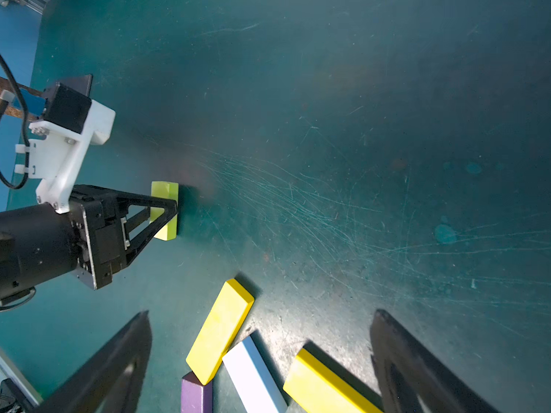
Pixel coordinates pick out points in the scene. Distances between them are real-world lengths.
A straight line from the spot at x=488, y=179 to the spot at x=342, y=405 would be 17.7 cm long.
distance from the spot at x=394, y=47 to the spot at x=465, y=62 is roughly 5.0 cm
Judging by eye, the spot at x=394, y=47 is 20.6 cm from the camera.
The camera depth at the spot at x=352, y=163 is 21.2 cm.
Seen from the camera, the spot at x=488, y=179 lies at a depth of 17.7 cm.
